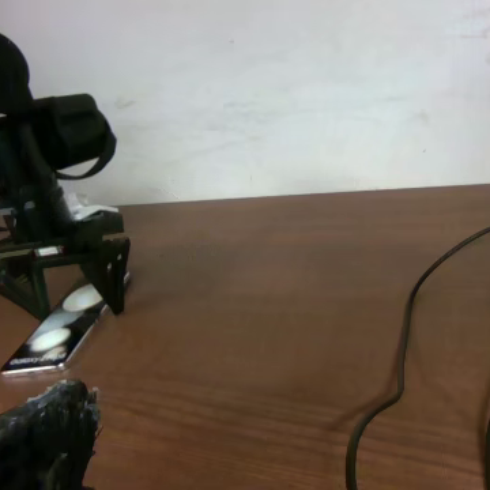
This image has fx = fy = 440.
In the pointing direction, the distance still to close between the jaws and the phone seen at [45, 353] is 278 millimetres.
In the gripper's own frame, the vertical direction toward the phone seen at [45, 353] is down.
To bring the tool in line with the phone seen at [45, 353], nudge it left.
